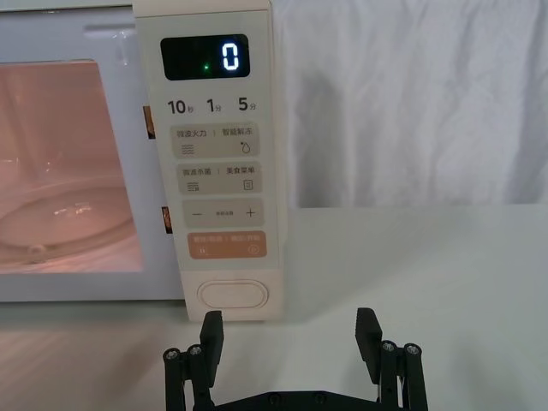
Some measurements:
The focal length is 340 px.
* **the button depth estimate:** 27.3 cm.
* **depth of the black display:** 20.1 cm.
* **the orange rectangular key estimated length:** 5.8 cm.
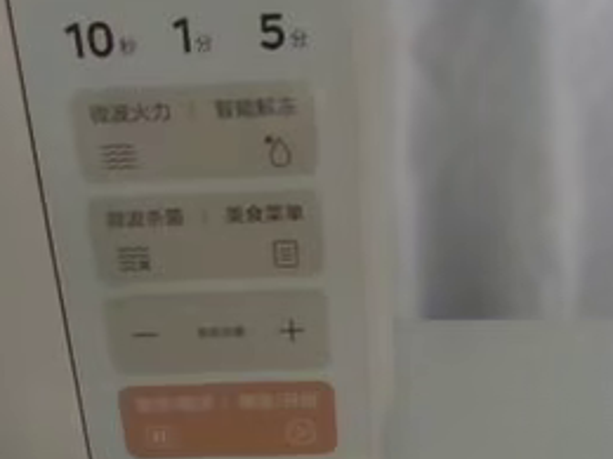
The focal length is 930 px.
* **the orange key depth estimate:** 25.4 cm.
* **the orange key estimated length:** 5.9 cm.
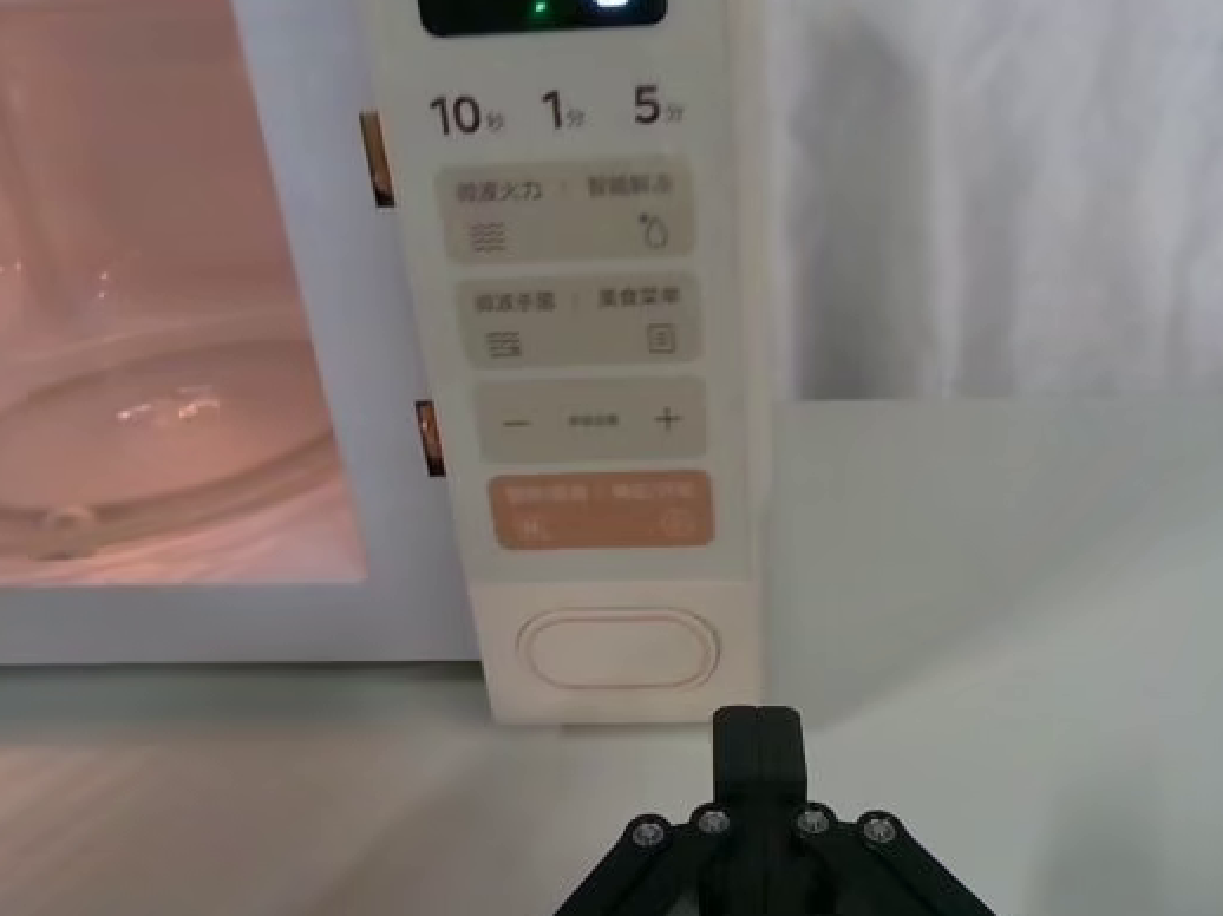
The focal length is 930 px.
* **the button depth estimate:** 26.5 cm.
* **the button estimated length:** 5.8 cm.
